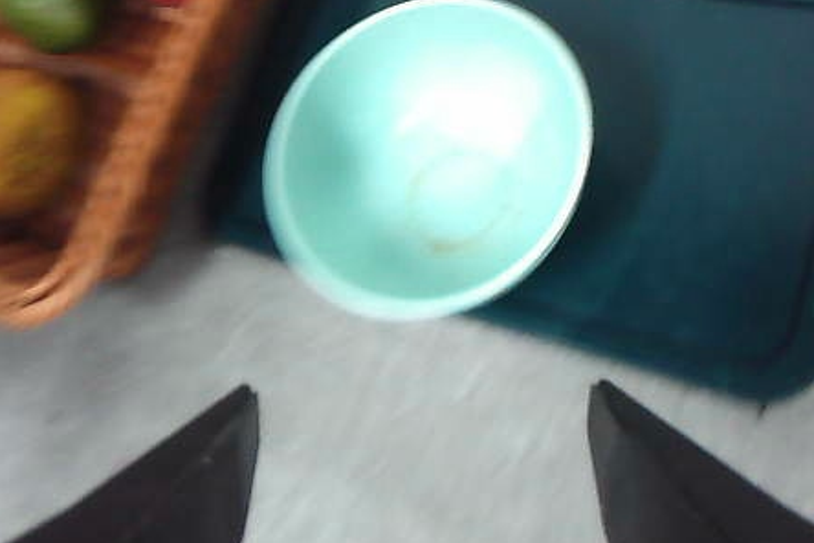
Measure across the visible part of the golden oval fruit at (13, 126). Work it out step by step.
True size ≈ 6.6 cm
Opposite edges: (8, 214), (17, 70)
Size in the image = √((17 − 8)² + (214 − 70)²) = 144 px
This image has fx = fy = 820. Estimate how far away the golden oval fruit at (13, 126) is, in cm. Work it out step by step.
Distance from the camera = focal length × true size ÷ size in the image = 820 × 6.6 ÷ 144 = 37.6 cm
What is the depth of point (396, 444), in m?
0.327
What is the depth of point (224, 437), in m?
0.104
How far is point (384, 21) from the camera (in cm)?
31.7
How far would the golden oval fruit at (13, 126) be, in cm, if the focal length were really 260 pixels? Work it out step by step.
Distance from the camera = focal length × true size ÷ size in the image = 260 × 6.6 ÷ 144 = 11.9 cm
